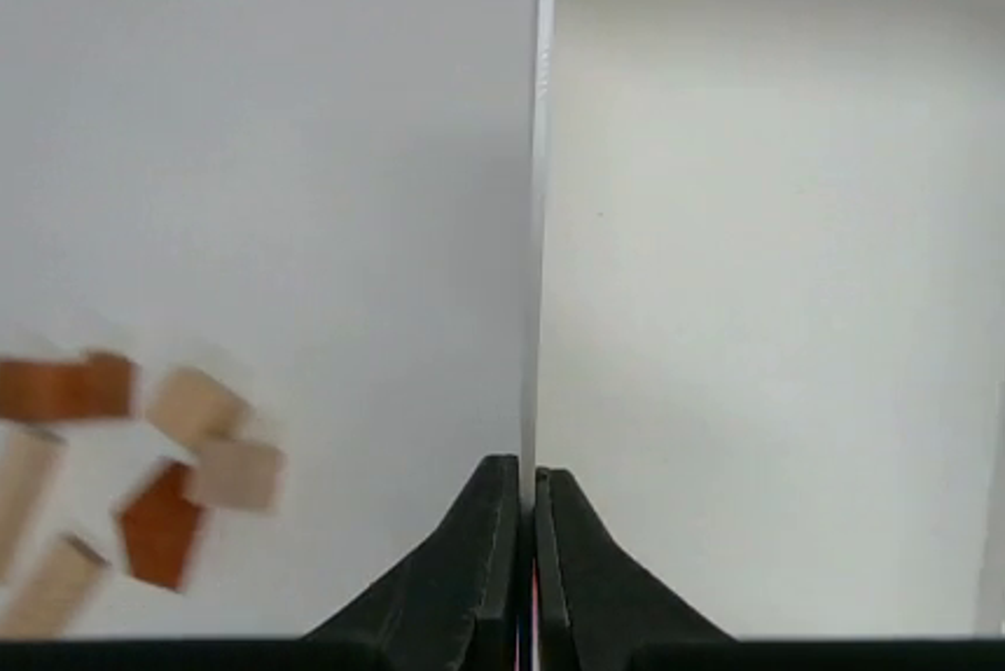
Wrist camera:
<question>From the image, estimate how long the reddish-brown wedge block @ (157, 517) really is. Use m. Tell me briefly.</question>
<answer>It comes to about 0.055 meters.</answer>
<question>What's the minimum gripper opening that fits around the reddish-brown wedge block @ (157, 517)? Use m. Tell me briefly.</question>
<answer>About 0.036 meters, judging by the image.</answer>
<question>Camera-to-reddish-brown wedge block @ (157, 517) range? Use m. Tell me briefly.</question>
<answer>Around 0.419 meters.</answer>
